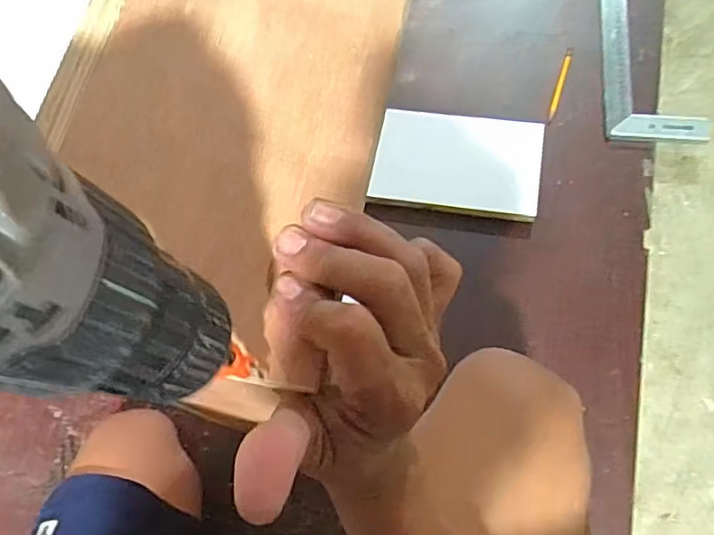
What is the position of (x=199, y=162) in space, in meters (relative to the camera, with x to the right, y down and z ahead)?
(-0.071, -0.047, 0.273)

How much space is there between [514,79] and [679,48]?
0.271 metres

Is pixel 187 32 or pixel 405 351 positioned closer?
pixel 405 351

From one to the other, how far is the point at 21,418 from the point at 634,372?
2.542 feet

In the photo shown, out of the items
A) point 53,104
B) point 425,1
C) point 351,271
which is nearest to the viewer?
point 351,271

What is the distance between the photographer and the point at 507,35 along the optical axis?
93.4 centimetres

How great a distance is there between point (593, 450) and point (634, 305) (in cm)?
19.4

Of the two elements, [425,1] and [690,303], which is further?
[425,1]

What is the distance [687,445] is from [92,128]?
29.36 inches

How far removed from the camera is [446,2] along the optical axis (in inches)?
38.54

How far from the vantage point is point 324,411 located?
0.240 metres

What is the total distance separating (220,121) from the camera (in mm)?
280

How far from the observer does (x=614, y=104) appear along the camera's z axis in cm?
87.9

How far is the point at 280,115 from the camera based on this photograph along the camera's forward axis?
0.279 metres

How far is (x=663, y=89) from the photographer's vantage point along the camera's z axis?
904 millimetres

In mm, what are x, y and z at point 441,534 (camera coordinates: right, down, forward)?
(41, 131, 297)

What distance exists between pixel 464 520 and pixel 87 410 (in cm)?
54.6

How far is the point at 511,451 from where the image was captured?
0.436m

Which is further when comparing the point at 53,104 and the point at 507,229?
the point at 507,229

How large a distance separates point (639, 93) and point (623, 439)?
1.638 ft

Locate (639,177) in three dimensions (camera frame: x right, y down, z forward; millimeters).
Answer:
(390, -124, 836)

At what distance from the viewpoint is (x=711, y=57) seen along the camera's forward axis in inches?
36.63

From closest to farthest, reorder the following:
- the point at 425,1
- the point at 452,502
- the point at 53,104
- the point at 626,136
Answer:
the point at 53,104 < the point at 452,502 < the point at 626,136 < the point at 425,1
